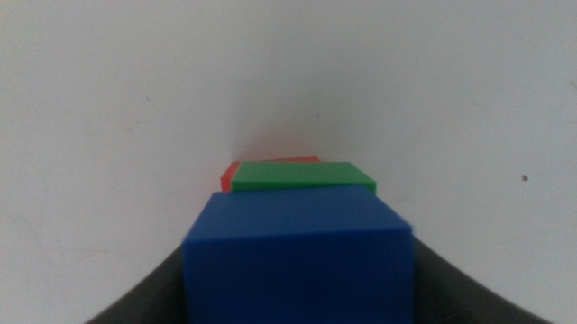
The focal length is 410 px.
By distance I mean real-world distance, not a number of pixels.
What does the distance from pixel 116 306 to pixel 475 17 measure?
0.806ft

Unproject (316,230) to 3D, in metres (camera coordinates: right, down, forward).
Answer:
(0.008, 0.018, 0.106)

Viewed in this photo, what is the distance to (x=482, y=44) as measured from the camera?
24.6 centimetres

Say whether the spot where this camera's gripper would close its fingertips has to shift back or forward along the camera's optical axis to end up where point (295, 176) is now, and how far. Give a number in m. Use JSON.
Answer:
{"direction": "forward", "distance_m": 0.059}

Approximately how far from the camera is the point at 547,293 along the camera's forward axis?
0.262 m

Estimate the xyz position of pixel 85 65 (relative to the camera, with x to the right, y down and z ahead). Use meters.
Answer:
(-0.113, -0.054, 0.228)

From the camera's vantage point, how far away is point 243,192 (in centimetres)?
15.9

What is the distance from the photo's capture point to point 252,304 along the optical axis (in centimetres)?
10.1

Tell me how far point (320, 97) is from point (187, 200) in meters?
0.099

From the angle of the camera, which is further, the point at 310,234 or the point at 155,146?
the point at 155,146

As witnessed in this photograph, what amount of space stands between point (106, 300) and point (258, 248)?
18.3 centimetres

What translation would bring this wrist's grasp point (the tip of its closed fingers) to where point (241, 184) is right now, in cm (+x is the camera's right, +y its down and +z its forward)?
(-2.3, -2.2, 4.7)

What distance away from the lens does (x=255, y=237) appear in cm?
10.4

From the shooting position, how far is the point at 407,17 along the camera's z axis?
240 mm

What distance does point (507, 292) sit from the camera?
26.1cm

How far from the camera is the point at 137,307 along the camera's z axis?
82mm

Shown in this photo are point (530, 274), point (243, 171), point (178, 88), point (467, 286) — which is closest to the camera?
point (467, 286)

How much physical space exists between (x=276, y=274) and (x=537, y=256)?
0.746 ft

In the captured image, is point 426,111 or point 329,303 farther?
point 426,111

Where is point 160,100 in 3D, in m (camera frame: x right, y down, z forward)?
(-0.072, -0.035, 0.233)

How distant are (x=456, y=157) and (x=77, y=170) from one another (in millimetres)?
224

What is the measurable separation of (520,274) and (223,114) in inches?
8.30

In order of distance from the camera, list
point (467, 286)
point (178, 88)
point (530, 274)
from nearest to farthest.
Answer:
point (467, 286)
point (178, 88)
point (530, 274)

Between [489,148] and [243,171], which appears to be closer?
[243,171]

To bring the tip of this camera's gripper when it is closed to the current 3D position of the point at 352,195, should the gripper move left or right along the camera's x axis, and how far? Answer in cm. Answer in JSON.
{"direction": "right", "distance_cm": 1.9}

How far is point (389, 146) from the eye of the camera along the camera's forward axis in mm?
247

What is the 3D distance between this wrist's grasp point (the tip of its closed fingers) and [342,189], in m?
0.044
